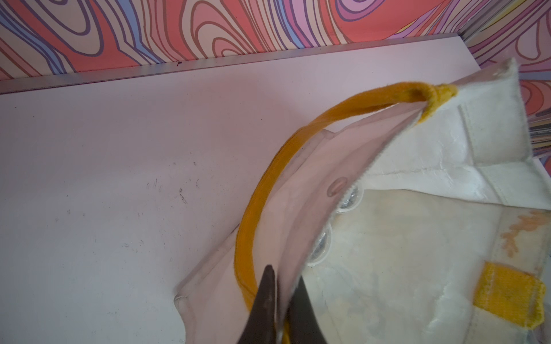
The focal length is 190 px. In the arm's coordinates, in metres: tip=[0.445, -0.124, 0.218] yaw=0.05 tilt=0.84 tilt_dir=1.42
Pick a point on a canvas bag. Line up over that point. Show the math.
Canvas bag: pixel (439, 177)
Where the gripper would land: (245, 255)
Offset right in the image ≈ 0.191 m
Offset up in the image ≈ 0.078 m
Image right, in the arm's axes = (cos(yaw), sin(yaw)) = (cos(0.05), sin(0.05)) = (0.999, 0.050)
Image up, in the arm's axes = (-sin(yaw), cos(yaw)) = (-0.050, 0.999)
Move = offset right * image right + offset up * image up = 0.191 * (0.999, 0.050) + 0.078 * (-0.050, 0.999) = (0.187, 0.087) m
Goal = tip + move = (0.445, -0.124) + (0.187, 0.087) = (0.632, -0.037) m
Distance to move = sqrt(0.187^2 + 0.087^2) = 0.206 m
Lined up before the move (within 0.02 m)? 0.206 >= 0.02, so no
